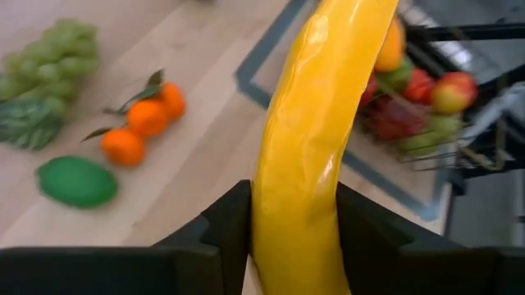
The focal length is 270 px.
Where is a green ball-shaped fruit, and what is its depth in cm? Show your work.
Position in the image: (79, 183)
Edges: (69, 205), (84, 159)
Apparent span = sqrt((84 - 69)**2 + (205 - 159)**2) = 48 px
Physical span ~ 4.3 cm
Depth = focal length * physical span / apparent span = 270 * 4.3 / 48 = 24.2 cm
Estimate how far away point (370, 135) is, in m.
0.46
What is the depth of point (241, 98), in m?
0.38
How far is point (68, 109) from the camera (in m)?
0.29
